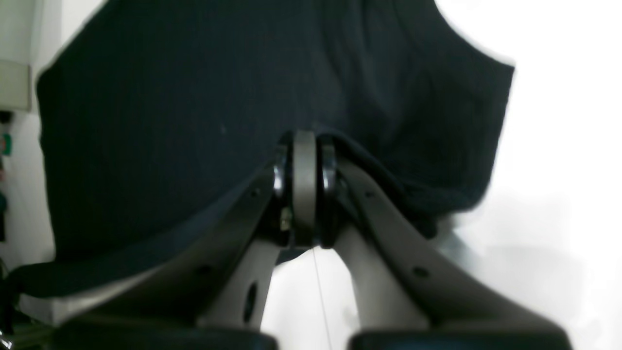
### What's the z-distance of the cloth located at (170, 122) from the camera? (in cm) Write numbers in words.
thirty-three centimetres

